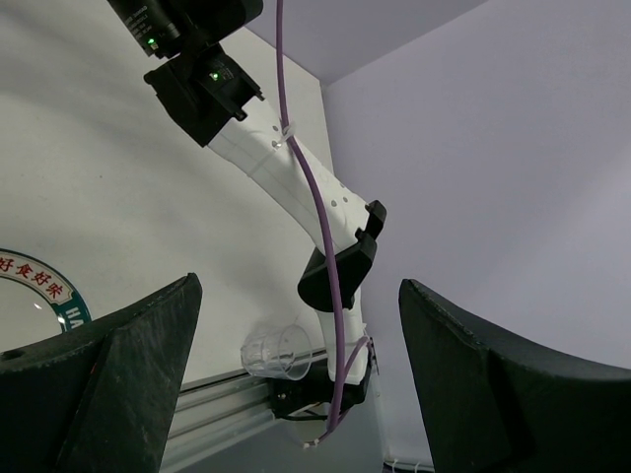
<question>how far is it the spot at pixel 569,335 to the spot at pixel 396,196
I need it in centimetres. Tell me briefly.</question>
<answer>Close to 46.6 cm.</answer>
<question>What's the depth to the spot at pixel 124,446 in centimetres? Tell me briefly.</question>
<answer>Approximately 9.3 cm.</answer>
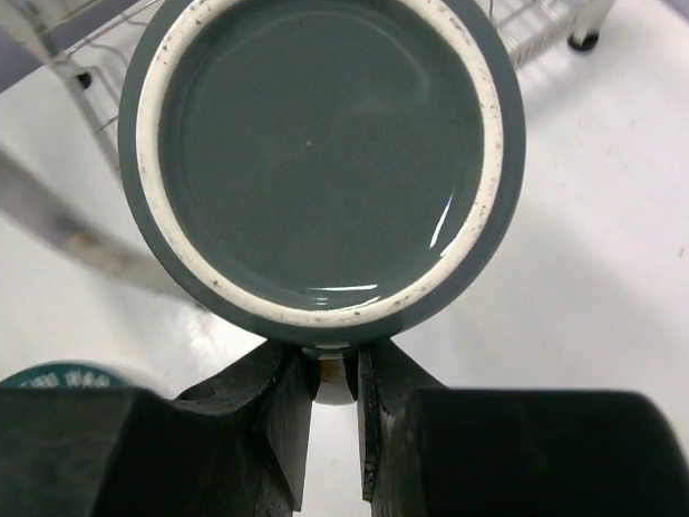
<question>how far is it the spot at pixel 503,360 to the spot at pixel 560,444
I need it in centimetres. Tell me briefly.</question>
<answer>Close to 30.7 cm.</answer>
<question>What's the depth to the spot at pixel 210,195 in centimetres? Tell me briefly.</question>
<answer>Approximately 9.0 cm.</answer>
